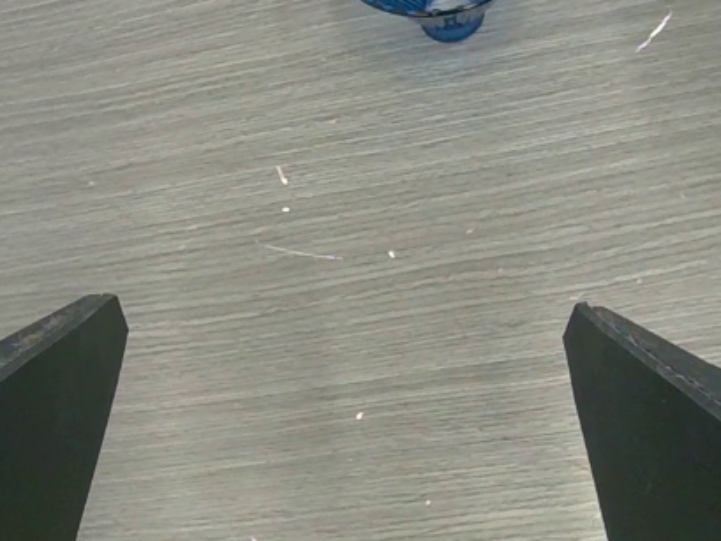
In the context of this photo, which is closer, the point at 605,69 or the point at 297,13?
the point at 605,69

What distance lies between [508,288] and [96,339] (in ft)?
0.752

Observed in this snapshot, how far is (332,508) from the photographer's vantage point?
1.076 feet

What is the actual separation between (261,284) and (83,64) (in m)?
0.163

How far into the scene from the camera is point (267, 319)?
35.1cm

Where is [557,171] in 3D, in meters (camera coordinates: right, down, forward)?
(0.089, -0.045, 0.342)

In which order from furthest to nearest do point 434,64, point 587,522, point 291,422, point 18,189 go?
point 18,189, point 434,64, point 291,422, point 587,522

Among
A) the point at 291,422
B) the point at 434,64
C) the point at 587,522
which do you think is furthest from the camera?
the point at 434,64

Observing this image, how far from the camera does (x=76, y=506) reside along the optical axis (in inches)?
5.01

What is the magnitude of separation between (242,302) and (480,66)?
0.521ft

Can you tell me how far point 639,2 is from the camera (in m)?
0.353

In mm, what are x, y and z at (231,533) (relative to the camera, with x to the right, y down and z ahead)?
(-56, 113, 333)

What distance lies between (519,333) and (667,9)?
16.8 cm

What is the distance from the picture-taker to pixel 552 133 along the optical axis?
34.6 centimetres

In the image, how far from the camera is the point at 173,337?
0.358 meters

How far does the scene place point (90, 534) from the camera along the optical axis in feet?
1.130

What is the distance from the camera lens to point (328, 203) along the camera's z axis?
1.176 feet

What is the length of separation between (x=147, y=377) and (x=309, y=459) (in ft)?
0.282

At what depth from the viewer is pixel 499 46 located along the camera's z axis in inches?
14.19

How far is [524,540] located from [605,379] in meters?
0.206

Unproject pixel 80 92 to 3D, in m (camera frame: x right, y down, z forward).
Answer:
(-0.149, -0.095, 0.398)

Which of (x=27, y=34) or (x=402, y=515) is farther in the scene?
(x=27, y=34)

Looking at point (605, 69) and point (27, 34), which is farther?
point (27, 34)
